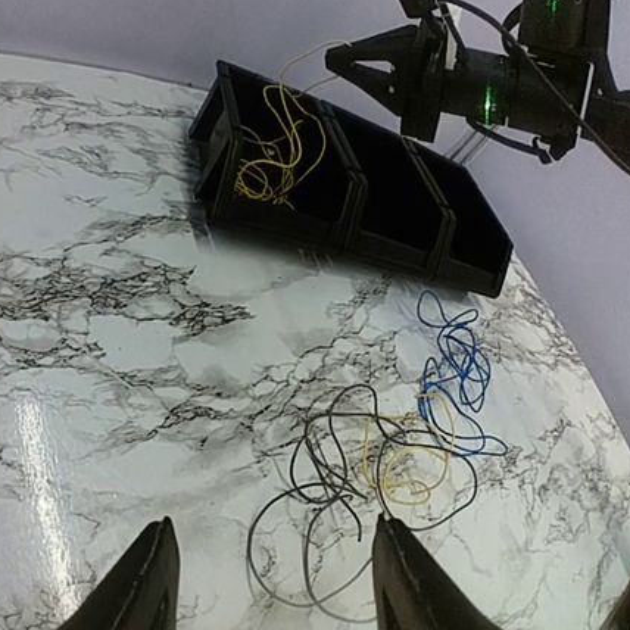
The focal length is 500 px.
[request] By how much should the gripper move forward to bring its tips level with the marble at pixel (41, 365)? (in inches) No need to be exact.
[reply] The marble at pixel (41, 365): 6in.
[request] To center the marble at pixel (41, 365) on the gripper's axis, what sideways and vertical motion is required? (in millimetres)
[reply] Go 134mm left and 64mm down.
